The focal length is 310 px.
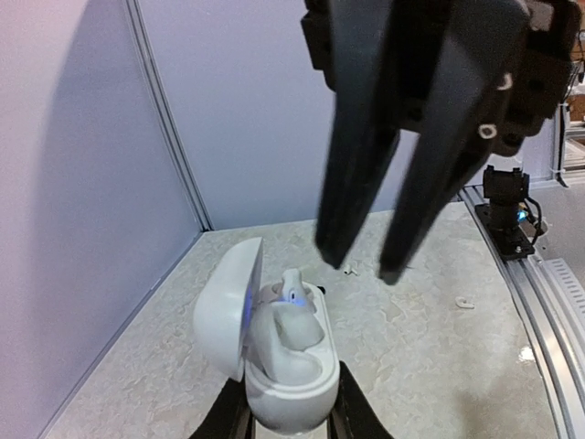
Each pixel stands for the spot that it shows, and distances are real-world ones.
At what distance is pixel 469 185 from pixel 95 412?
0.936 metres

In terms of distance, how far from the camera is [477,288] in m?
0.420

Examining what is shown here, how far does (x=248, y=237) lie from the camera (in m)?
0.789

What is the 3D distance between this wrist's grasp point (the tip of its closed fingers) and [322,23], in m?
0.122

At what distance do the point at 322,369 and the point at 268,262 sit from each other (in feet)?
1.951

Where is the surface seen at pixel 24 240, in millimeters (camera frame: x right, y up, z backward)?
(-462, -45, -404)

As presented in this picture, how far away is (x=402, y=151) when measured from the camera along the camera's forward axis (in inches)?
28.10

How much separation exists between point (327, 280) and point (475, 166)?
47.8 cm

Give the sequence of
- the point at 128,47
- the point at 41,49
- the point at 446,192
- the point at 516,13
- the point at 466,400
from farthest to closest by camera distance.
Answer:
the point at 128,47 > the point at 41,49 > the point at 466,400 > the point at 446,192 > the point at 516,13

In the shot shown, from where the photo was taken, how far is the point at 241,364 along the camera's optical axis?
6.7cm

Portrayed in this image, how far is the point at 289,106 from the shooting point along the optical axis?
729 mm

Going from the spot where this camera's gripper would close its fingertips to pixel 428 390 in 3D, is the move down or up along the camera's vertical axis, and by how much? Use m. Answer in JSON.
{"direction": "down", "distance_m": 0.155}

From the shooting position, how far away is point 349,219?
0.222 ft

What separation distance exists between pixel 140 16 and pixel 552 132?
1.145 metres

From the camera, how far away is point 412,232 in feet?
0.201

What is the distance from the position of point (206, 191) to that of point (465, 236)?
705 mm

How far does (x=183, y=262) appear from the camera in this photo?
0.750 meters

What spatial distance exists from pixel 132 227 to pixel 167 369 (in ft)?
1.206

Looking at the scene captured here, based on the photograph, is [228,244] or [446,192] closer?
[446,192]

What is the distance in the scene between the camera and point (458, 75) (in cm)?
5.8

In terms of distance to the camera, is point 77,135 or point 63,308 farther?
point 77,135

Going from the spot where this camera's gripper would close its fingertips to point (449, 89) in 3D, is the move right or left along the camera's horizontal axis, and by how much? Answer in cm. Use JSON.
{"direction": "right", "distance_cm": 3.5}

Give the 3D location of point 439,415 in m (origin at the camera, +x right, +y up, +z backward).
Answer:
(0.166, -0.223, -0.270)

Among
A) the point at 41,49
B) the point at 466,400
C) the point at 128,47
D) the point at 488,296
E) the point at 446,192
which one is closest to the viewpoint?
the point at 446,192

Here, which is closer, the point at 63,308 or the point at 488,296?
the point at 488,296

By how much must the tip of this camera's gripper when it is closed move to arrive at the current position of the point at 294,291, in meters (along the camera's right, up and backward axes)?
(0.001, 0.028, -0.006)

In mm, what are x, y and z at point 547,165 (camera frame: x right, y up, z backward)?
(671, 128, -615)
